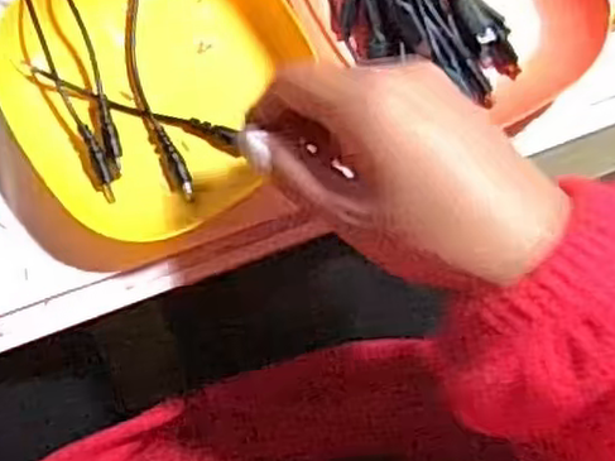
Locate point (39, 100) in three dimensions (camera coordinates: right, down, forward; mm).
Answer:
(-132, -63, 413)

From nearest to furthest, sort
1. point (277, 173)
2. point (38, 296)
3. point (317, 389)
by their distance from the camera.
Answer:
point (277, 173) → point (38, 296) → point (317, 389)

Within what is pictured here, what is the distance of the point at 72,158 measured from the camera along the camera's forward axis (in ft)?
1.36

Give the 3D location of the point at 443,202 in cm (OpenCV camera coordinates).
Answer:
(4.5, -1.0, 31.4)

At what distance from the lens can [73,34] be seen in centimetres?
41.8

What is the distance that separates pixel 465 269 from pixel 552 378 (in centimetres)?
4.4

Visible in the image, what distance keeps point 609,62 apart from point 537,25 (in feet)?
0.16

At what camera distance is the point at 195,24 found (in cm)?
43.3

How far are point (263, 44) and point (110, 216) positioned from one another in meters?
0.11

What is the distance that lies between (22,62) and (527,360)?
268 millimetres

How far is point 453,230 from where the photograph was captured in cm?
31.2

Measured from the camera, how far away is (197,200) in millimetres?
415

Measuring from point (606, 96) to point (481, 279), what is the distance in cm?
21.2

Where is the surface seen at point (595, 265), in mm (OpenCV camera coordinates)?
(89, 11, 296)

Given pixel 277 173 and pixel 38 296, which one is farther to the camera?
pixel 38 296

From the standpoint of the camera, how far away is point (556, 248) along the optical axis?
0.30 meters

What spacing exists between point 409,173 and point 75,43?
7.60 inches

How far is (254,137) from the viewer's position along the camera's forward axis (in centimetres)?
35.3

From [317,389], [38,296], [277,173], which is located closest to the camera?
[277,173]

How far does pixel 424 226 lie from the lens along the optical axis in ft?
1.03

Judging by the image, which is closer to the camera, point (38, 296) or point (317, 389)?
point (38, 296)

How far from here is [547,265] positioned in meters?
0.30

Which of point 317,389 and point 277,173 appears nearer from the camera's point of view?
point 277,173
